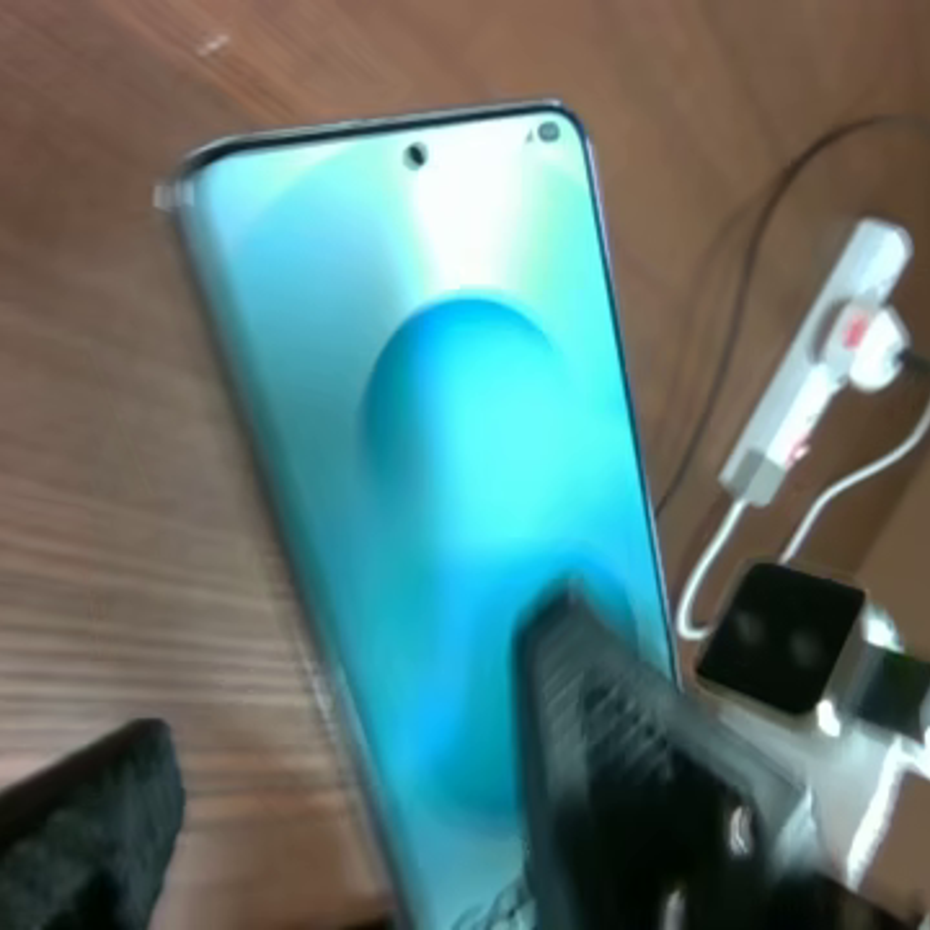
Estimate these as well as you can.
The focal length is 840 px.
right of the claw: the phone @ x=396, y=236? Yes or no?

No.

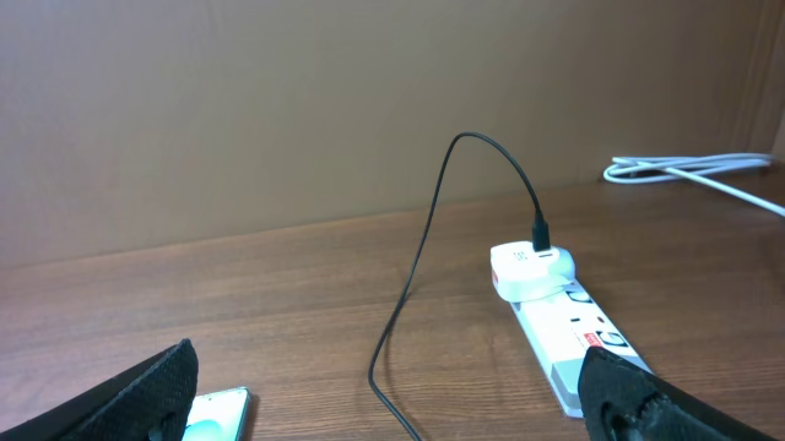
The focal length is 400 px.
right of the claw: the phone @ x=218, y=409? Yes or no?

No.

